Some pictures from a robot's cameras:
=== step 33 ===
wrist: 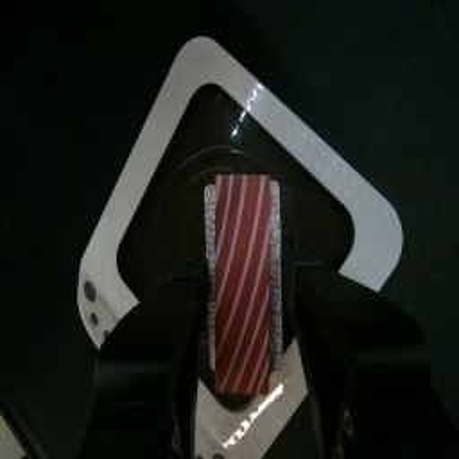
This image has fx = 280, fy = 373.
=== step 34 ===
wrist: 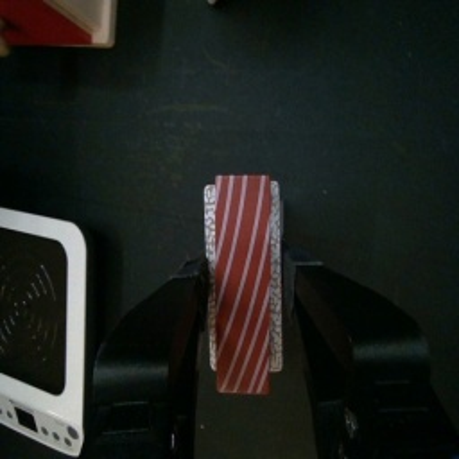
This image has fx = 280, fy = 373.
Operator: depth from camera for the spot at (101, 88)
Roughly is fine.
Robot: ~26 cm
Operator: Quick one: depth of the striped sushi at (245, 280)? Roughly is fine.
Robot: ~13 cm
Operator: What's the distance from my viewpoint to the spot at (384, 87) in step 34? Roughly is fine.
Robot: ~19 cm
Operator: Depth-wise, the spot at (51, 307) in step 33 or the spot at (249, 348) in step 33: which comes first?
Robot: the spot at (249, 348) in step 33
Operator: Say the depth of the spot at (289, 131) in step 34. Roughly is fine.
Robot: ~21 cm
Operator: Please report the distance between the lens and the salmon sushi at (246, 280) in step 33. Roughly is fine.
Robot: ~12 cm
